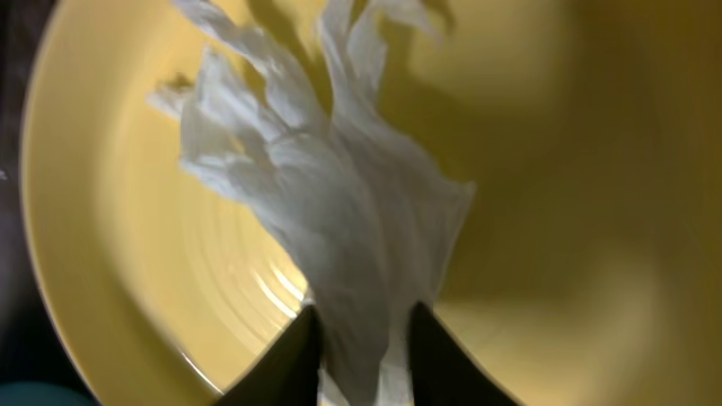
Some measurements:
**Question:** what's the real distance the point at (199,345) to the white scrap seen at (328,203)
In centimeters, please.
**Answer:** The distance separating the point at (199,345) and the white scrap seen at (328,203) is roughly 7 cm.

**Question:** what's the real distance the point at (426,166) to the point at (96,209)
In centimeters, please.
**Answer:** The distance separating the point at (426,166) and the point at (96,209) is roughly 10 cm.

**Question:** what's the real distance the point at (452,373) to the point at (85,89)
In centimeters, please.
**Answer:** The distance separating the point at (452,373) and the point at (85,89) is roughly 12 cm.

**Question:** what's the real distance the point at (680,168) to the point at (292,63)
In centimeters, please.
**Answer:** The distance separating the point at (680,168) and the point at (292,63) is roughly 10 cm.

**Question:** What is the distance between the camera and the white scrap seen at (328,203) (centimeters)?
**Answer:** Measured from the camera, the white scrap seen at (328,203) is 9 cm away.

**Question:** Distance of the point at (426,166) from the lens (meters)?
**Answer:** The range from the camera to the point at (426,166) is 0.09 m.

